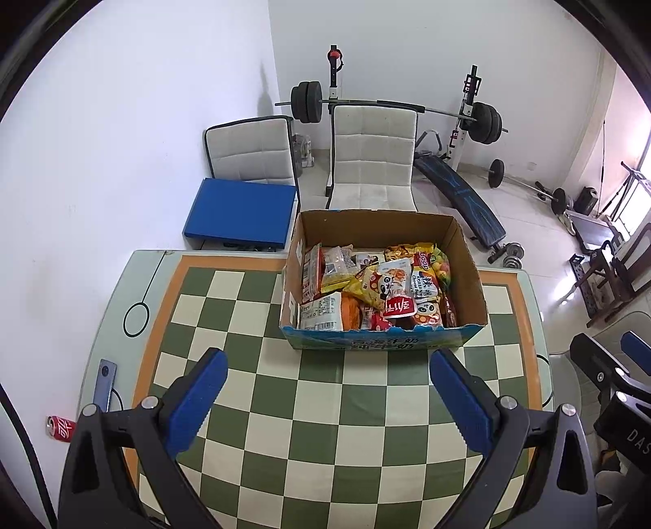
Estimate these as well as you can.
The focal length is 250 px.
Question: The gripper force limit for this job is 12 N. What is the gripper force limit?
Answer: The gripper force limit is 12 N.

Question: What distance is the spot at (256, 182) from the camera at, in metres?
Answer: It's about 1.047 m away.

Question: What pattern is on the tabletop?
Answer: The tabletop has a green and cream checkered pattern.

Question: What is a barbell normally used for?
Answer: Lifting weights for exercise.

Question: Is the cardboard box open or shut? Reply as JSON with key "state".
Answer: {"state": "open"}

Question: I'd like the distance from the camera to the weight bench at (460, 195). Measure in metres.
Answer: Estimated at 1.489 m.

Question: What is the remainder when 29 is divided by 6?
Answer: The remainder is 5.

